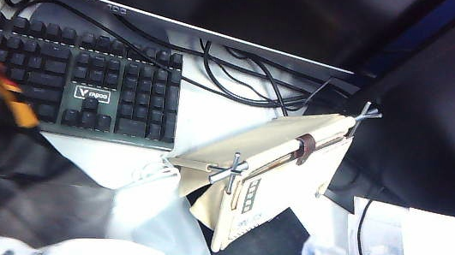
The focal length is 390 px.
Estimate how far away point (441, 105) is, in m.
0.438
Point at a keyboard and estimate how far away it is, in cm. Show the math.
Pixel: (92, 88)
Opposite edges: (52, 132), (74, 30)
Size in the image = √((74 − 52)² + (132 − 30)²) = 104 px
True size ≈ 13.6 cm
Depth = focal length × true size / size in the image = 390 × 13.6 / 104 = 51.0 cm
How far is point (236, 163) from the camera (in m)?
0.376
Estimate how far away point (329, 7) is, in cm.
41.1
